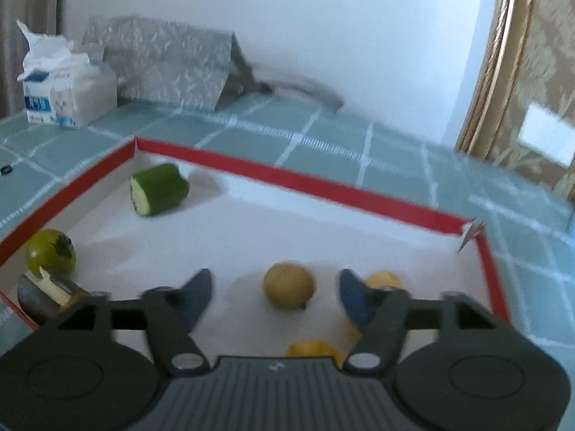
Prompt: On a mirror-reversed display of this view, which side of the small yellow-brown fruit located at (x=288, y=284) would the lime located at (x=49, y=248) show up on, right or left?
Response: right

Prompt: A tight bounding box around the lime must grow to also include the small yellow-brown fruit located at (x=288, y=284). Which side edge has to be pushed outward, the right or left one?
Response: right

